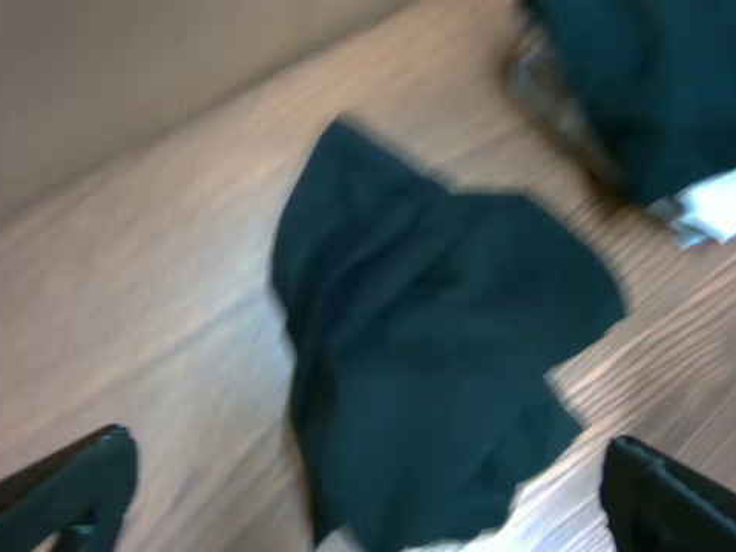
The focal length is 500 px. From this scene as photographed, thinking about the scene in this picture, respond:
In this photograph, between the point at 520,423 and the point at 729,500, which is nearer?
the point at 729,500

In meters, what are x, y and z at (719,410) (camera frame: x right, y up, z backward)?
(0.297, -0.113, -0.413)

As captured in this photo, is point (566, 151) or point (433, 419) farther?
point (566, 151)

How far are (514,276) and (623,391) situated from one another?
13.4cm

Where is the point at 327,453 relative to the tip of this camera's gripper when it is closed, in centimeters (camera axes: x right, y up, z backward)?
(-2.5, -7.3, -20.6)

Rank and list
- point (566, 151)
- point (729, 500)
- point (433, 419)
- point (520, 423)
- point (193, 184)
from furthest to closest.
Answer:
1. point (566, 151)
2. point (193, 184)
3. point (520, 423)
4. point (433, 419)
5. point (729, 500)

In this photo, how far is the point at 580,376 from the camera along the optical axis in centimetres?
41.0

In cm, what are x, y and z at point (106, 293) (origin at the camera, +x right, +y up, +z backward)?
(-20.6, -1.4, -39.4)

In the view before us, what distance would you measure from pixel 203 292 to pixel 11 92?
7.07 inches

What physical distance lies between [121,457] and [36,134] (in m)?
0.338

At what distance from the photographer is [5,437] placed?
36.0 centimetres

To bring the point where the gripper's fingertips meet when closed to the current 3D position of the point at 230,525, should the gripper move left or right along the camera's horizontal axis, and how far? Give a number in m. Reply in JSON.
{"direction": "left", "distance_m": 0.099}

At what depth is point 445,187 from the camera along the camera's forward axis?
44.3 centimetres

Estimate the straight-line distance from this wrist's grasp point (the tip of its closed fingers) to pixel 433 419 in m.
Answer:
0.230

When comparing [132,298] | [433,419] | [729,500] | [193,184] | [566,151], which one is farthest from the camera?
[566,151]

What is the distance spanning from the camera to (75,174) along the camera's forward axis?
0.408 meters

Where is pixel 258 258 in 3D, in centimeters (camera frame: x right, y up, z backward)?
(-9.0, 1.4, -41.2)

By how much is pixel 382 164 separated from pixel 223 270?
0.164 m

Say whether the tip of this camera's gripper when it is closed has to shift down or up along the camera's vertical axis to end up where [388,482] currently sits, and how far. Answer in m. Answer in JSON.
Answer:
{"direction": "down", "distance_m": 0.091}

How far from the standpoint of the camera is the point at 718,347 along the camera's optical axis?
427 millimetres

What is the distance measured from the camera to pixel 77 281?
1.293 feet

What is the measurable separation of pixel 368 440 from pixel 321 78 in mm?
328

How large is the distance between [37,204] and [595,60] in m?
0.456

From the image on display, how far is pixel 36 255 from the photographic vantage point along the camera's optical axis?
1.301 feet

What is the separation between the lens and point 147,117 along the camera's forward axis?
1.320ft

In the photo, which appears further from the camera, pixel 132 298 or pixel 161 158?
pixel 161 158

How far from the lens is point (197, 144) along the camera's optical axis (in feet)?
1.423
